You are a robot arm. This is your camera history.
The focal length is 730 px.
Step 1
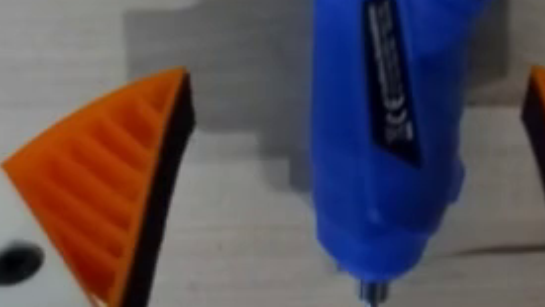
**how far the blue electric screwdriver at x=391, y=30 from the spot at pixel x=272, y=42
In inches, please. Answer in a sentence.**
As the crow flies, the blue electric screwdriver at x=391, y=30 to the spot at pixel x=272, y=42 is 2.2 inches.

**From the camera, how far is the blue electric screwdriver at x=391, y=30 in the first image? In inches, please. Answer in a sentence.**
The blue electric screwdriver at x=391, y=30 in the first image lies at roughly 7.7 inches from the camera.

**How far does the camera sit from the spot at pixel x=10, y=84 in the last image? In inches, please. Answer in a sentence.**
The spot at pixel x=10, y=84 in the last image has a depth from the camera of 9.9 inches.

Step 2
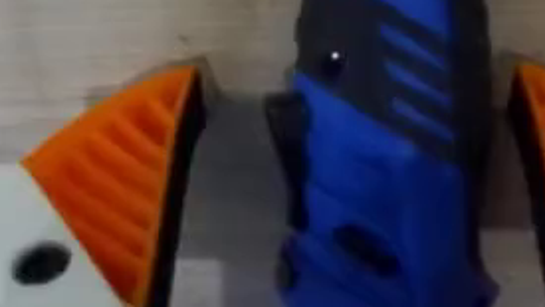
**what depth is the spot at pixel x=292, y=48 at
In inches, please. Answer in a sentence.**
Measured from the camera, the spot at pixel x=292, y=48 is 7.7 inches away.

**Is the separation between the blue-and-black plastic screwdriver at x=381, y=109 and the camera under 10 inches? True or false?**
True

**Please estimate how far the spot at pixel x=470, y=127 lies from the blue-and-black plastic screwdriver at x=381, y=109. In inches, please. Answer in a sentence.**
The real-world distance between the spot at pixel x=470, y=127 and the blue-and-black plastic screwdriver at x=381, y=109 is approximately 0.8 inches.

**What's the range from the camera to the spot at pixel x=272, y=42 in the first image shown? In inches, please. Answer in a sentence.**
The range from the camera to the spot at pixel x=272, y=42 in the first image shown is 9.5 inches.

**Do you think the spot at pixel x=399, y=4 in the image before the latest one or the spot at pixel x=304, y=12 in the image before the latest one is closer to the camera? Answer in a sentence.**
Of the spot at pixel x=399, y=4 in the image before the latest one and the spot at pixel x=304, y=12 in the image before the latest one, the lower depth value goes to the spot at pixel x=399, y=4 in the image before the latest one.

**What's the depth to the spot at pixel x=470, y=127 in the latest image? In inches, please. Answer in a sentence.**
The spot at pixel x=470, y=127 in the latest image is at a depth of 6.3 inches.

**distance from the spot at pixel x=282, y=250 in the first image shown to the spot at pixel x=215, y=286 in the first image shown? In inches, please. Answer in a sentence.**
The real-world distance between the spot at pixel x=282, y=250 in the first image shown and the spot at pixel x=215, y=286 in the first image shown is approximately 1.2 inches.

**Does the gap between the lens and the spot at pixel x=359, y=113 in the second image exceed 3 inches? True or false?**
True

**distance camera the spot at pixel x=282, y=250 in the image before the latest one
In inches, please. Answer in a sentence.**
The image puts the spot at pixel x=282, y=250 in the image before the latest one at a depth of 10.9 inches.

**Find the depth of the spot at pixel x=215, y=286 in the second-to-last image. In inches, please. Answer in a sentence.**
The depth of the spot at pixel x=215, y=286 in the second-to-last image is 11.2 inches.

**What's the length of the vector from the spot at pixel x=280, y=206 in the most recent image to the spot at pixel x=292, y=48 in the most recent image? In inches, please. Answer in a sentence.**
A straight line from the spot at pixel x=280, y=206 in the most recent image to the spot at pixel x=292, y=48 in the most recent image would be 1.8 inches long.

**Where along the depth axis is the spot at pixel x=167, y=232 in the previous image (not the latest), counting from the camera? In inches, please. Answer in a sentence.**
The depth of the spot at pixel x=167, y=232 in the previous image (not the latest) is 10.8 inches.

